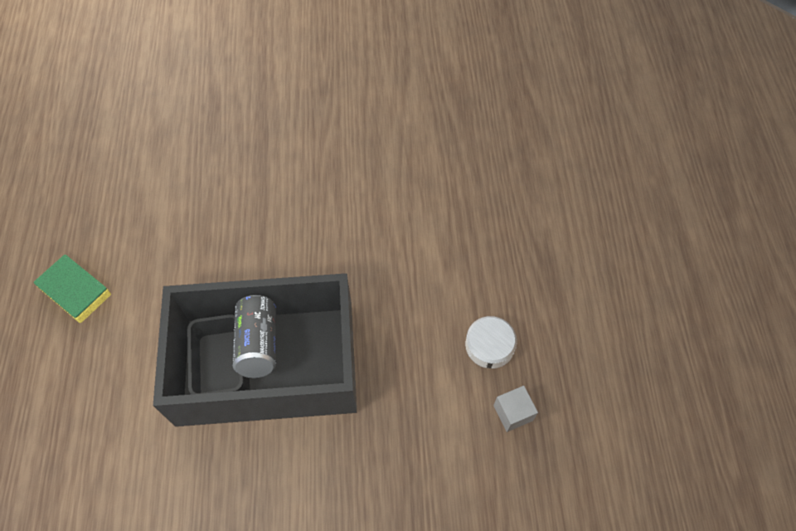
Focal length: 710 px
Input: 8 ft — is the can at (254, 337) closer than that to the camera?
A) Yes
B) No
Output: A)
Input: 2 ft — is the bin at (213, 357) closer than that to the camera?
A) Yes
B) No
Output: B)
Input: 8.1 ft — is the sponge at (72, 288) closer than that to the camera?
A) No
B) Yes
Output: B)
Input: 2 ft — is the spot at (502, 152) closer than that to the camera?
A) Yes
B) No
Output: B)
